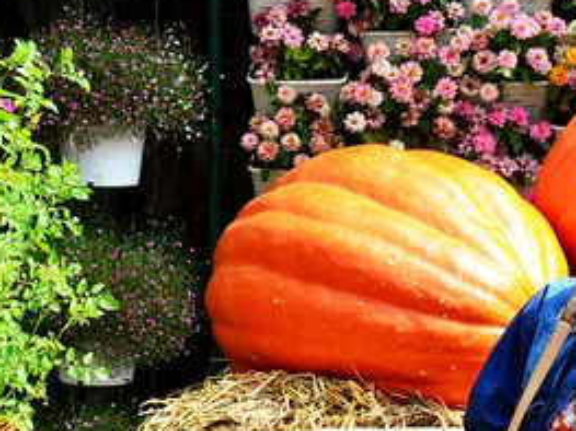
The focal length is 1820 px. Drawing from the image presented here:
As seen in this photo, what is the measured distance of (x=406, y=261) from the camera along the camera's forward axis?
148 inches

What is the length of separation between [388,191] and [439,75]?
118cm

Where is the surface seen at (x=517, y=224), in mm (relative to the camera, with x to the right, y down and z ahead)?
(494, 19, 3905)

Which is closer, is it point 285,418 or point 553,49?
point 285,418

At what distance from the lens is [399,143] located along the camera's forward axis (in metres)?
5.00

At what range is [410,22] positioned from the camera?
16.7ft

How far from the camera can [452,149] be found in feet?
16.5

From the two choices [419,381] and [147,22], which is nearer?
[419,381]

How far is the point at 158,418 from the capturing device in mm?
3731

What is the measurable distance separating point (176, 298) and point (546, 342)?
2305 mm

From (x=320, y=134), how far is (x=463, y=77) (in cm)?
42

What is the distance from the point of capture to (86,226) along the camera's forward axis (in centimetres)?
526

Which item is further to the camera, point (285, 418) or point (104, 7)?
point (104, 7)

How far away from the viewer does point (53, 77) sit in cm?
500

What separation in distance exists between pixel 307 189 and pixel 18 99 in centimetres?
65

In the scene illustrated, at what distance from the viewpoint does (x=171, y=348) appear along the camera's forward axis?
505 centimetres

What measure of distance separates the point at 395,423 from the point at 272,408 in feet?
0.85

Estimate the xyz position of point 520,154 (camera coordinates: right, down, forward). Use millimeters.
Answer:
(641, -169, 5022)

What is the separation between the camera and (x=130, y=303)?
4.96 m

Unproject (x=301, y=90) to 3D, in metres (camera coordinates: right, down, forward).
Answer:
(0.04, -0.35, 5.09)

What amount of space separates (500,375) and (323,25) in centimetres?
241
